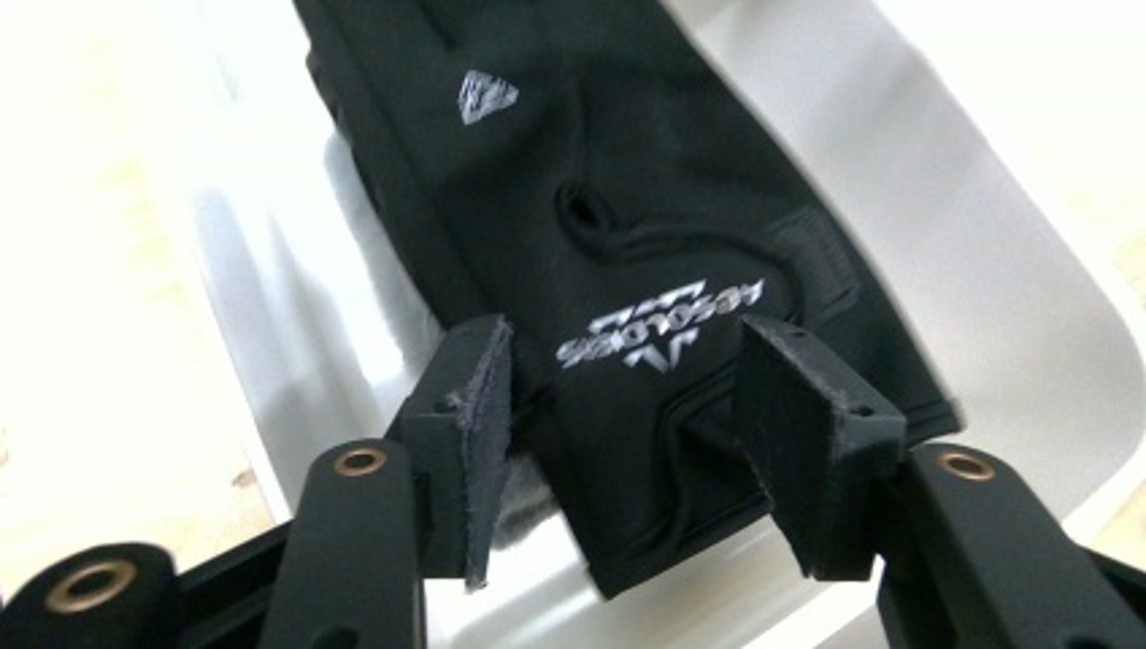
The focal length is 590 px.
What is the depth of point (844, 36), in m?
0.195
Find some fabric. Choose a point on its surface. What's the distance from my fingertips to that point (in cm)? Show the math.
Where the fingertips would meet: pixel (623, 363), depth ≈ 11.4 cm
Fabric: pixel (598, 209), depth ≈ 13.2 cm
Ahead = object depth - fingertip depth = 13.2 - 11.4 = 1.8 cm
Right of the fingertips ≈ -0.4 cm
Down from the fingertips ≈ -3.3 cm
Straight-line distance = sqrt(ahead^2 + right^2 + down^2) = sqrt(1.8^2 + (-0.4)^2 + (-3.3)^2) = 3.8 cm
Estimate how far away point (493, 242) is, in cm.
13.4
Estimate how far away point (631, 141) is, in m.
0.144
